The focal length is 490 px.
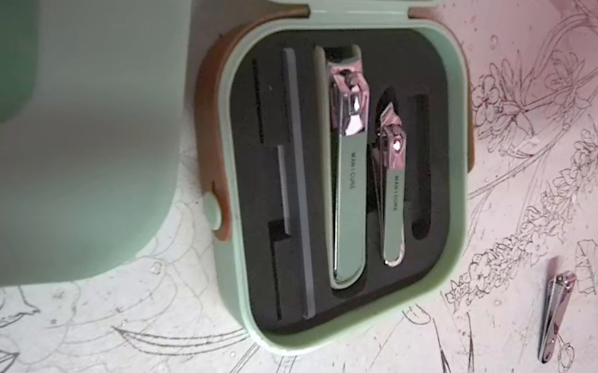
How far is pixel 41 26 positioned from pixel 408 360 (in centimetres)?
19.1

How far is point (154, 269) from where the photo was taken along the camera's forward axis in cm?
16.8

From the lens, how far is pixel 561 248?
0.284 metres

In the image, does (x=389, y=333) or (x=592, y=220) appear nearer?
(x=389, y=333)

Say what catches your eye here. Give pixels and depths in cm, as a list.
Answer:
- small clipper (390, 198): 19.2 cm
- slim file (299, 189): 17.2 cm
- large clipper (346, 173): 17.8 cm

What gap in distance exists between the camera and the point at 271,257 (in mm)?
172

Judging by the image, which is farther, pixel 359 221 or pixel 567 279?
pixel 567 279

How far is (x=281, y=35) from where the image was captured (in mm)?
161

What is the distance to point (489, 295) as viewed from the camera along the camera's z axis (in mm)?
255

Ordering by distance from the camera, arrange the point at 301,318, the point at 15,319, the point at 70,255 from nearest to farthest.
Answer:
the point at 70,255, the point at 15,319, the point at 301,318

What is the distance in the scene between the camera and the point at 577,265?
0.296 m

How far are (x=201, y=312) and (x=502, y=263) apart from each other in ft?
0.536

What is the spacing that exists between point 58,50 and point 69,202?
33 mm

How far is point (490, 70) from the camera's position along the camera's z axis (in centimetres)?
22.9

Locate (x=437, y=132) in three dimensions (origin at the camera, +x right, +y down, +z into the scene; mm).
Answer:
(59, -21, 201)

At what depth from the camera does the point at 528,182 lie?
257 mm

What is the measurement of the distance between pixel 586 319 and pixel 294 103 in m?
0.272

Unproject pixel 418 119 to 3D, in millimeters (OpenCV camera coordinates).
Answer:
(49, -25, 194)
